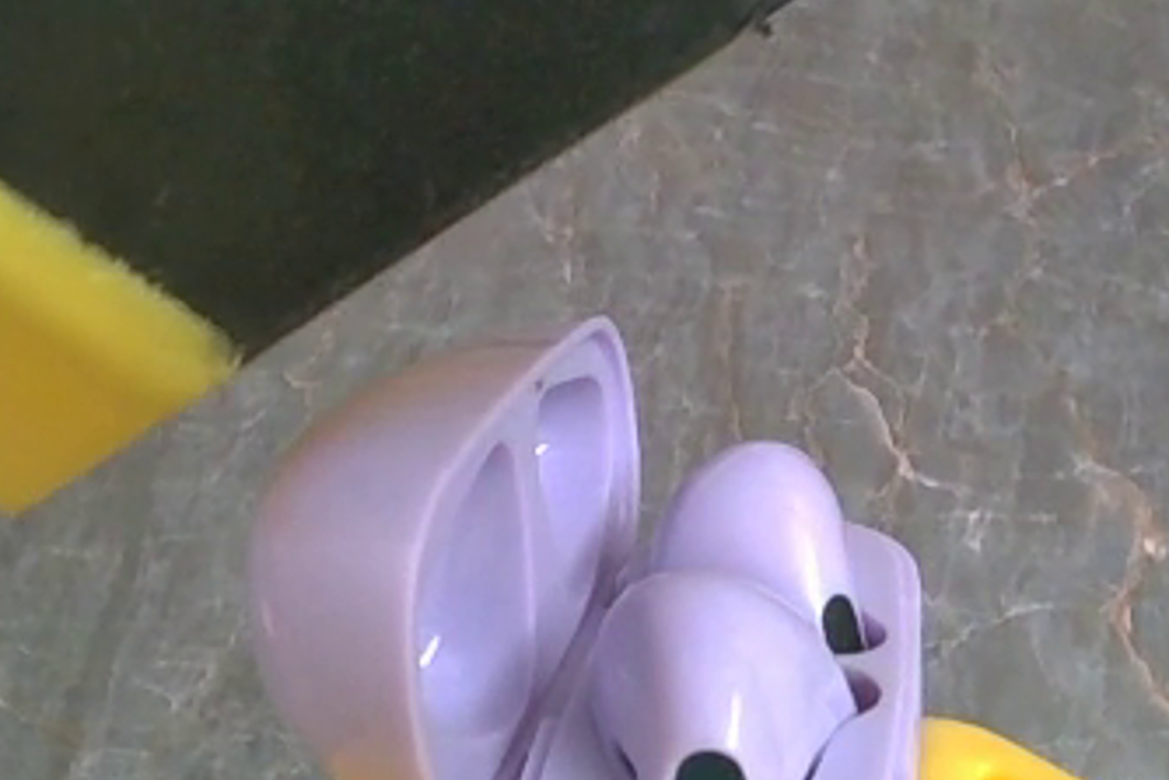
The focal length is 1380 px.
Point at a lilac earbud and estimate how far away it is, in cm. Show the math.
Location: (715, 687)
Endpoints: (604, 627), (806, 779)
Apparent span = sqrt((806 - 604)**2 + (779 - 627)**2) = 253 px
True span ~ 1.3 cm
Distance from the camera = focal length * true span / apparent span = 1380 * 1.3 / 253 = 7.1 cm
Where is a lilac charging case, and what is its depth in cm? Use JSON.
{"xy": [449, 526], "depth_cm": 7.0}
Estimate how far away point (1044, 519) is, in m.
0.359
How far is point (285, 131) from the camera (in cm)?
6.9
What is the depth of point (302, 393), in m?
0.371
